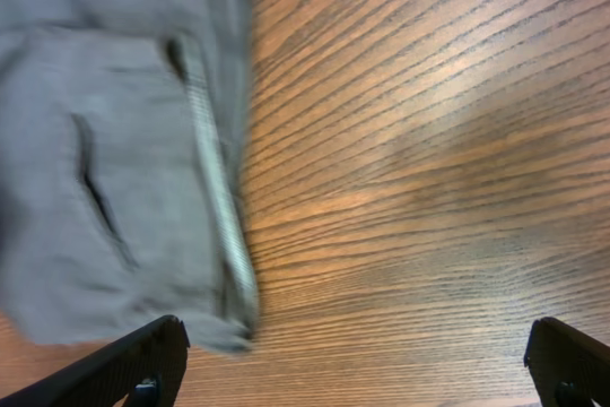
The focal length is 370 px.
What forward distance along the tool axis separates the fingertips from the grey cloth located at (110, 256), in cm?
19.0 centimetres forward.
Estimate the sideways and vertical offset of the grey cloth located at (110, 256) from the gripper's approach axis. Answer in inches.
It's 8.4 inches left and 3.9 inches down in the gripper's frame.
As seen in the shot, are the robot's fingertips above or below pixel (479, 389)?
The robot's fingertips appear above pixel (479, 389) in the shot.
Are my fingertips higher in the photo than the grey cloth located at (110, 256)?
No.
